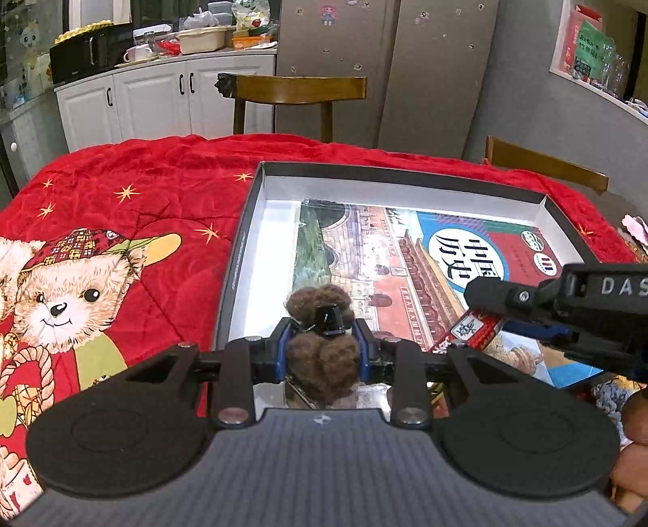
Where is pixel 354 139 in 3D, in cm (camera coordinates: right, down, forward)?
(13.6, -50.5, 126.3)

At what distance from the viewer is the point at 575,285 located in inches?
3.15

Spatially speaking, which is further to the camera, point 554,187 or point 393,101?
point 393,101

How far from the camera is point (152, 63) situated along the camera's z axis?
114.9 centimetres

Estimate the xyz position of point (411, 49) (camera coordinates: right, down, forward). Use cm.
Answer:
(35.6, -83.7, 99.5)

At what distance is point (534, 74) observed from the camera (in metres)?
0.848

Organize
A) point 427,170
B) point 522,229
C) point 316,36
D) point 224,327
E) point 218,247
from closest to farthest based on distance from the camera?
point 224,327
point 218,247
point 522,229
point 427,170
point 316,36

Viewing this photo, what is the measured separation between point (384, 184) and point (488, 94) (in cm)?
135.3

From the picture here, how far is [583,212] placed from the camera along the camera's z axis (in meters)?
0.345

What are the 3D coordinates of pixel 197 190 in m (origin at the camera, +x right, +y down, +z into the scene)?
(-0.129, -0.065, 0.286)

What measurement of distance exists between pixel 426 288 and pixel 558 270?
0.535ft

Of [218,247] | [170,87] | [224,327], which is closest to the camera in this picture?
[224,327]

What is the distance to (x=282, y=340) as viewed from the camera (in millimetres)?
118

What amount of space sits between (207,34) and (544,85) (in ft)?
5.211

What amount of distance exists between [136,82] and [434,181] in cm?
166.7

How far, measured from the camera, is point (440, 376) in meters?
0.089

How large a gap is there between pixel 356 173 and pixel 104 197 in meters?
0.276

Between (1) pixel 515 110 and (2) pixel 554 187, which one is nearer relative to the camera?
(2) pixel 554 187

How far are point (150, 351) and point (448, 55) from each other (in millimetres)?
1404

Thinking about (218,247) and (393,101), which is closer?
(218,247)

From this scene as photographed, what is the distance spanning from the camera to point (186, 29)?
3.774ft

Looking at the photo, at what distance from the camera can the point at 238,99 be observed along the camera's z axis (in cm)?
84.7

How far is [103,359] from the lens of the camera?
0.148m
